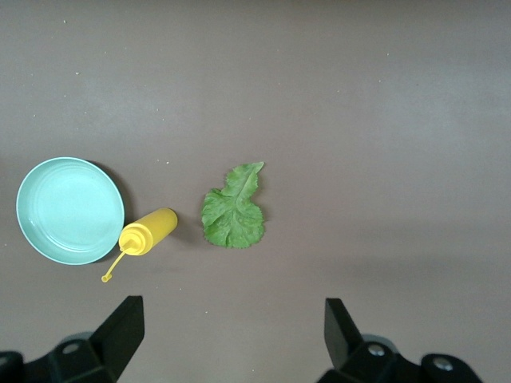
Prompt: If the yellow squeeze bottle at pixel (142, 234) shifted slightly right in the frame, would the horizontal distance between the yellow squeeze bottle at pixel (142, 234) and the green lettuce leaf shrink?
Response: yes

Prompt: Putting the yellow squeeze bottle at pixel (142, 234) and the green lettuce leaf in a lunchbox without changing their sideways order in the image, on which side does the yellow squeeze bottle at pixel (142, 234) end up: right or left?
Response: left

